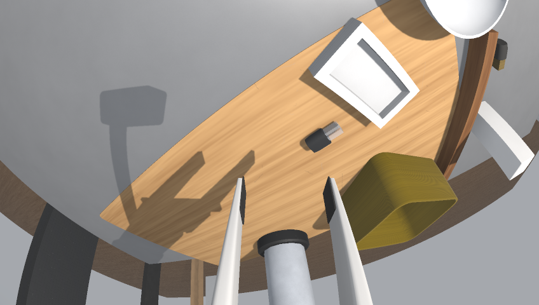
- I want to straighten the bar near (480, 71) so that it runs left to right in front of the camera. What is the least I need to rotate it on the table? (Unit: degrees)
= 75
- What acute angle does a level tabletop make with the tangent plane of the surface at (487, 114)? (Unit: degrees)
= 90
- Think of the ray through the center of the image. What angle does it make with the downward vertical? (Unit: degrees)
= 45
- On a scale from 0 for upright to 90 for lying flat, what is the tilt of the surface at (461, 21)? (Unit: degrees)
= 33
